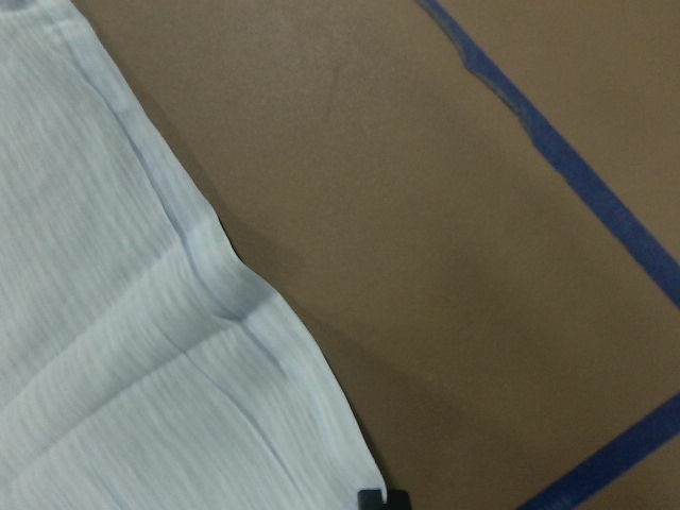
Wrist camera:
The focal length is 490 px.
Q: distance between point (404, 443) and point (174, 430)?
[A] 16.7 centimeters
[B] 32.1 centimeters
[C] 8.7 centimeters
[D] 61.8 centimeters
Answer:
[C] 8.7 centimeters
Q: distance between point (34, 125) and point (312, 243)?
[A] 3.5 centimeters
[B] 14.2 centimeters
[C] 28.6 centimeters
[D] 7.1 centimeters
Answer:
[B] 14.2 centimeters
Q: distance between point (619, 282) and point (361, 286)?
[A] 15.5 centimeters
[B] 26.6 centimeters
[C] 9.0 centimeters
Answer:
[C] 9.0 centimeters
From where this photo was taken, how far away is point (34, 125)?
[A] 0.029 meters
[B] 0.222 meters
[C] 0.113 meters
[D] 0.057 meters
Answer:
[B] 0.222 meters
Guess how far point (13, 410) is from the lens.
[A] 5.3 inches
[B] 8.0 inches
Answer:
[B] 8.0 inches
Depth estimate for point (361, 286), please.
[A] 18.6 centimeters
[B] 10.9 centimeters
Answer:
[A] 18.6 centimeters
